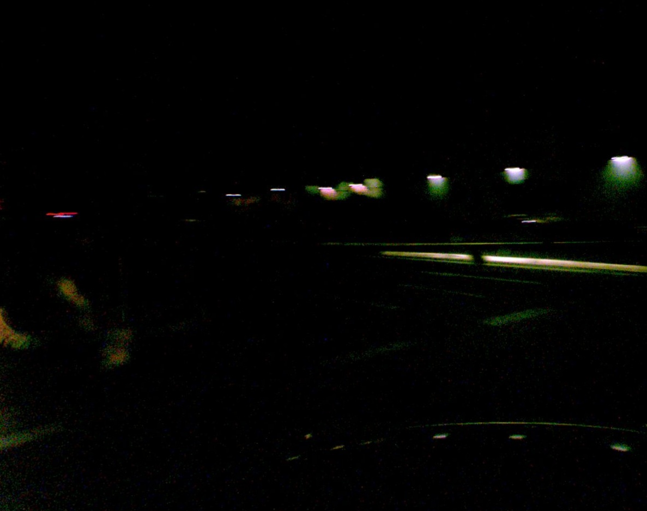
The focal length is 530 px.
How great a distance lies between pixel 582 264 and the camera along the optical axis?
43.3 feet

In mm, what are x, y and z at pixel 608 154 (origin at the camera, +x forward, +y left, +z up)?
(39426, -24421, 8352)

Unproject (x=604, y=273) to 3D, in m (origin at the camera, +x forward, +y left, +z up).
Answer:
(11.58, -6.96, -0.50)

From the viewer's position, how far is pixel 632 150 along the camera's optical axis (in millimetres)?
37726

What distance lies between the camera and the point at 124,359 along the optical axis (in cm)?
806

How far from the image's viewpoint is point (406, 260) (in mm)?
18328

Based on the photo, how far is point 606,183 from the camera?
131 feet

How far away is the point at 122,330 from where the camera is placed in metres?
9.51

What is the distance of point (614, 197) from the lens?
130 ft

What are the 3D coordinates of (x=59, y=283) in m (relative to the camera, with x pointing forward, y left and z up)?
(20.21, 7.53, -0.76)

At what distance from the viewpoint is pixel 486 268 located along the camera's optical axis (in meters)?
14.5

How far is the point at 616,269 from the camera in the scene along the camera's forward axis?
12009 millimetres

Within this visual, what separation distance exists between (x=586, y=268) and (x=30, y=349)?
1149cm
